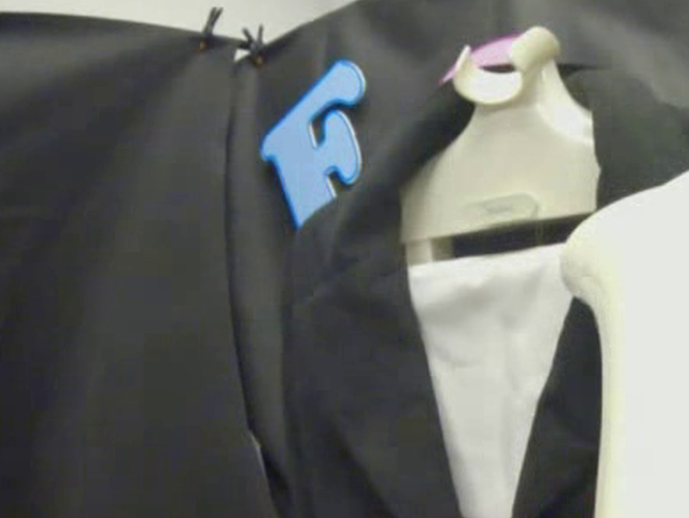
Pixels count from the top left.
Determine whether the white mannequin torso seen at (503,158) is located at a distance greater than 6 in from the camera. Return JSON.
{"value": true}
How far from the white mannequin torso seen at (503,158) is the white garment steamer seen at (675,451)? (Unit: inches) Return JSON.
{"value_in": 9.6}
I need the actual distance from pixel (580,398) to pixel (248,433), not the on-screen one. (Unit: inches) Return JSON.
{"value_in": 32.8}
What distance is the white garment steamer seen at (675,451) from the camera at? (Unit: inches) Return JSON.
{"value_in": 3.7}
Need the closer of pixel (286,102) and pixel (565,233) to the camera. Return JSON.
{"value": "pixel (565,233)"}
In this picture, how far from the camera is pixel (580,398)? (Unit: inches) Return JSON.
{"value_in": 8.8}
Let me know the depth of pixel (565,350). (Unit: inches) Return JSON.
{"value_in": 9.1}
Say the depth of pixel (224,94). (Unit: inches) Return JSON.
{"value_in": 42.3}
